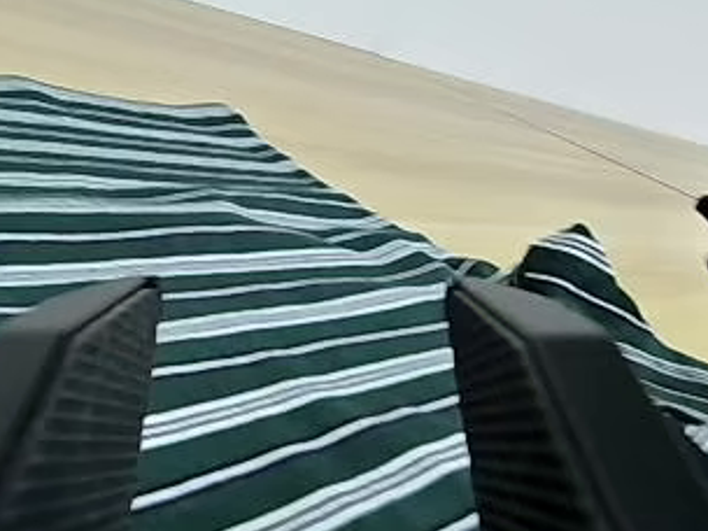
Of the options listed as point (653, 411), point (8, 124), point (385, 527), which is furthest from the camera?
point (8, 124)

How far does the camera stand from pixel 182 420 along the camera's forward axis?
0.183 meters

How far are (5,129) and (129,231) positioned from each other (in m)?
0.096

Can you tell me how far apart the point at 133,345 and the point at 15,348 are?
21 mm

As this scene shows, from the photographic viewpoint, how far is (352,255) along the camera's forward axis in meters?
0.339

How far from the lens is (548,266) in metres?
0.339

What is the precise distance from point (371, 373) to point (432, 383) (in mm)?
25

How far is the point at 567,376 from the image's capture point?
0.071m

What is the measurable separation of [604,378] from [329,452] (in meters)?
0.136

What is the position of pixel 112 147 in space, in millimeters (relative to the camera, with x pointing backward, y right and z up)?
(-337, -120, 58)

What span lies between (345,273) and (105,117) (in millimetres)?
167

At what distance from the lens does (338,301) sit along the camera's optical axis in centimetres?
28.7

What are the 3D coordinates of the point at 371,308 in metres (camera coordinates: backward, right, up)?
(-0.292, 0.007, -0.017)

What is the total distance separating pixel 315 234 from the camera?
0.342 meters

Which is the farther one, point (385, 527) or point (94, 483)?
point (385, 527)

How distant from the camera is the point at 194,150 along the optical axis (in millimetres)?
381

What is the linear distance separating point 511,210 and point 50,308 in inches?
18.47

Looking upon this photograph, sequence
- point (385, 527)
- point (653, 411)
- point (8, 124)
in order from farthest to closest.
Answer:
1. point (8, 124)
2. point (385, 527)
3. point (653, 411)

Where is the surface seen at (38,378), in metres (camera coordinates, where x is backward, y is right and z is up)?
(-0.066, -0.030, -0.011)

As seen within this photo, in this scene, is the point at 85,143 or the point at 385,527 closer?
the point at 385,527

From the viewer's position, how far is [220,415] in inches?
7.54

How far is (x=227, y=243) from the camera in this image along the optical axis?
11.49 inches

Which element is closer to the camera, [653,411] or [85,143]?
[653,411]
